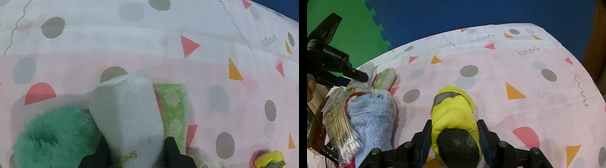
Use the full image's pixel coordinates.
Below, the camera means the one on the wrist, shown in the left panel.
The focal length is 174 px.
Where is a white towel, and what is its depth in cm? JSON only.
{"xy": [129, 120], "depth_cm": 10.7}
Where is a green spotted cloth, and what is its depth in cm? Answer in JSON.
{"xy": [174, 109], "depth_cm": 15.3}
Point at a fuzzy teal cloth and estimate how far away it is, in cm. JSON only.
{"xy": [52, 140], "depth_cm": 12.0}
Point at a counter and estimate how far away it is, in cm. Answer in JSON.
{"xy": [111, 33], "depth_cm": 18.7}
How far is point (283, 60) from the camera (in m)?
0.233
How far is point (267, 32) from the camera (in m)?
0.237
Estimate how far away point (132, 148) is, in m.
0.102
